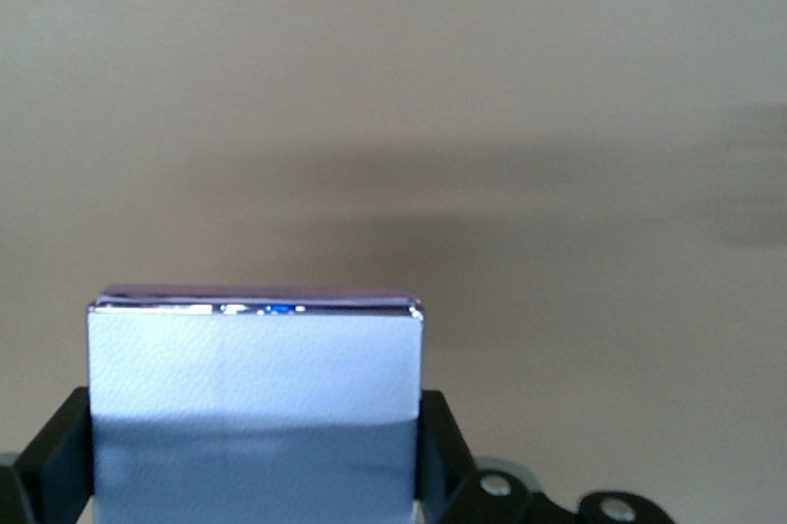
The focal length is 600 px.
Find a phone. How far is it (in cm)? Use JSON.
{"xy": [257, 409], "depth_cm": 13.6}
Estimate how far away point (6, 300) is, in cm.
40.3
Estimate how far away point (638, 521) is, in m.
0.096
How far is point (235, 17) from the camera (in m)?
0.373
